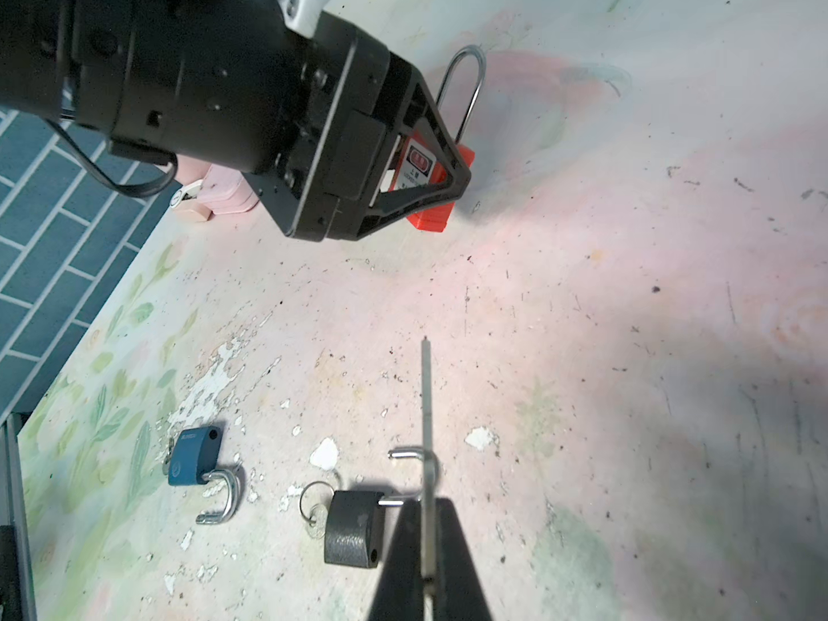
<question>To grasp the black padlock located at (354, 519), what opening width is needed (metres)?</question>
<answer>0.03</answer>
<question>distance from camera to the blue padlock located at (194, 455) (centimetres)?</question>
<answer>28</answer>
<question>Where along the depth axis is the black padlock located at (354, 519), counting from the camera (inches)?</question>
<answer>8</answer>
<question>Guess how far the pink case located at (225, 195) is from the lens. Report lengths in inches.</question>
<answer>16</answer>
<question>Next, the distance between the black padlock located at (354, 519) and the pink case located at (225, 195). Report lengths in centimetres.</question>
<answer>34</answer>
